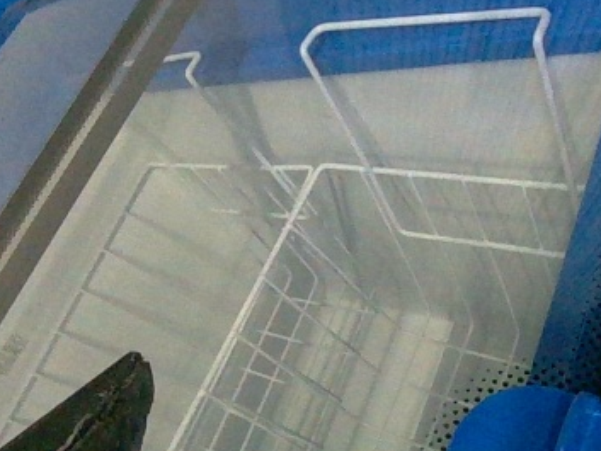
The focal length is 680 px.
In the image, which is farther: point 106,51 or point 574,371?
point 106,51

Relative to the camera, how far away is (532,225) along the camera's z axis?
1.360ft

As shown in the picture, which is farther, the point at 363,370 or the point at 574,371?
the point at 363,370

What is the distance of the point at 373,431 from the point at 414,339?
0.10m

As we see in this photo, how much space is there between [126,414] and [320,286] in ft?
1.87

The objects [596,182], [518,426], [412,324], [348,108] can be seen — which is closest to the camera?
[518,426]

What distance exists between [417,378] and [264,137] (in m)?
0.28

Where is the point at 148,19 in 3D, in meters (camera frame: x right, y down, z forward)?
(-0.081, -0.111, 0.377)

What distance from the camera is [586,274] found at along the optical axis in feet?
0.68

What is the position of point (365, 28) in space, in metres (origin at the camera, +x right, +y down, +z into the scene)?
(0.035, -0.106, 0.367)

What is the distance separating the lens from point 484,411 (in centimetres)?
17.8

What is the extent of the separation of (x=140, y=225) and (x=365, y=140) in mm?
295

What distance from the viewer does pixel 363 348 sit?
27.01 inches

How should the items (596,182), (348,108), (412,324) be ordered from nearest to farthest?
(596,182) → (348,108) → (412,324)

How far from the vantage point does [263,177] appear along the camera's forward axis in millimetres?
570

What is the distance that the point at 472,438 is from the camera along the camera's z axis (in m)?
0.18

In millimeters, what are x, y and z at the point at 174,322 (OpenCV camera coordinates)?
(-123, 96, 681)

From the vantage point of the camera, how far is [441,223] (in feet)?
1.53

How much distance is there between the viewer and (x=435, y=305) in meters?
0.60

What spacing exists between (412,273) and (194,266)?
9.38 inches

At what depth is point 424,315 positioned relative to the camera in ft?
2.13

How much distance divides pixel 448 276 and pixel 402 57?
221mm
